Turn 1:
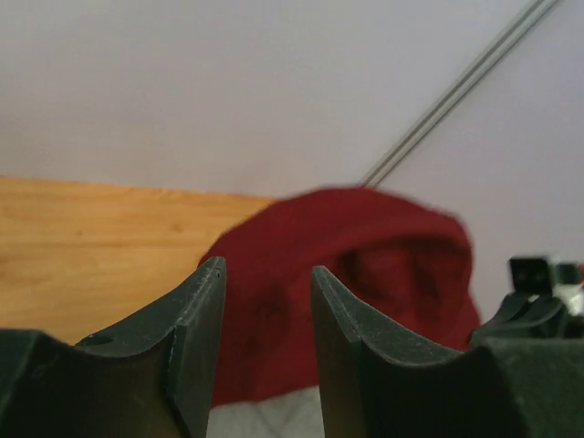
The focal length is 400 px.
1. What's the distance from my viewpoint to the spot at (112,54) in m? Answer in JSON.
{"value_m": 0.448}
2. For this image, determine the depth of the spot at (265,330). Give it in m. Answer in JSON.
{"value_m": 0.198}
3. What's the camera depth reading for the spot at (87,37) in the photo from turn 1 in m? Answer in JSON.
{"value_m": 0.421}
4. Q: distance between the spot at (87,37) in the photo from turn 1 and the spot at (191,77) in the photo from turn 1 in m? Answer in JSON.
{"value_m": 0.135}
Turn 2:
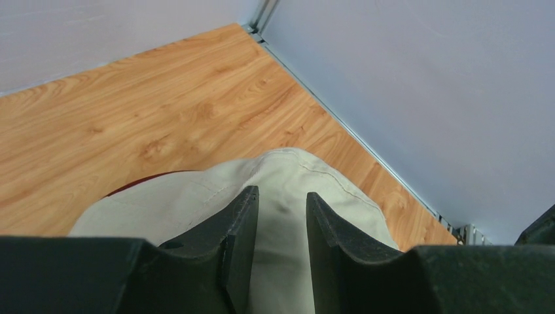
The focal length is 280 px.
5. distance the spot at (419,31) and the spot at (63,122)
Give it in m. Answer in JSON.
{"value_m": 0.607}
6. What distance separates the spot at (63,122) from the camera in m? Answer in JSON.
{"value_m": 0.348}
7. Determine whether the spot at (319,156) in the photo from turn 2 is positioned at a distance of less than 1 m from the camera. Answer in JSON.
{"value": true}
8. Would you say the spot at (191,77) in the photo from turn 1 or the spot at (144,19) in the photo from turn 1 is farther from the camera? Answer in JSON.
{"value": "spot at (191,77) in the photo from turn 1"}
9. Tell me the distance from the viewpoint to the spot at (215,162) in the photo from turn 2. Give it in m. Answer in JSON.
{"value_m": 0.430}
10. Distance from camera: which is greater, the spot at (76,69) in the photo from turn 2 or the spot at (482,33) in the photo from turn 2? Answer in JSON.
{"value": "spot at (482,33) in the photo from turn 2"}
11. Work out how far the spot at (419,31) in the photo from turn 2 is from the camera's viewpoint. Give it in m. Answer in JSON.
{"value_m": 0.540}
